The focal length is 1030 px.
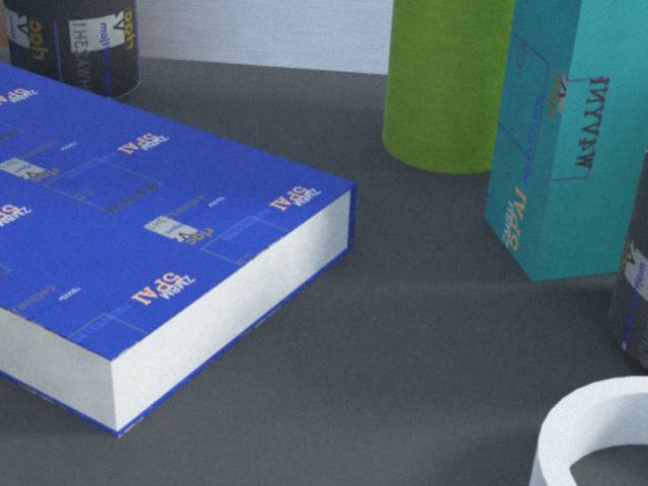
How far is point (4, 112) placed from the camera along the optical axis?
1.652 ft

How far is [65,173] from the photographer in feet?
1.487

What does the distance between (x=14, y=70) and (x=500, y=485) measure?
34.8cm

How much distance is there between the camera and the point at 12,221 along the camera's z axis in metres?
0.417

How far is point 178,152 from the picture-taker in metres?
0.475

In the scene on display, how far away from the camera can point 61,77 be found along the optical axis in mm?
578

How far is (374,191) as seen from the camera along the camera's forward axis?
524 millimetres

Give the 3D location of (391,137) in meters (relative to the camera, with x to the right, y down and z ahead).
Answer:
(0.037, -0.057, 0.557)

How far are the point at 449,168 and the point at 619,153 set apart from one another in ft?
0.413

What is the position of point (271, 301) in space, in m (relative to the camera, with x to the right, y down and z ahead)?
(-0.022, 0.024, 0.429)

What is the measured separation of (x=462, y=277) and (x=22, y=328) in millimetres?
193

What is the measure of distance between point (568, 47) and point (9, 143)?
0.834ft

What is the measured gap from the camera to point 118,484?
0.343 m

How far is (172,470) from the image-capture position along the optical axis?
0.349m

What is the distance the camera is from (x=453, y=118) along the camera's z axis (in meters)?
0.528

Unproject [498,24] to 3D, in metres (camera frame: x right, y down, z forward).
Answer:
(0.086, -0.107, 0.504)

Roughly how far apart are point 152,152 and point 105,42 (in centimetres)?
13.2

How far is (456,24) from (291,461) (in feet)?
0.808
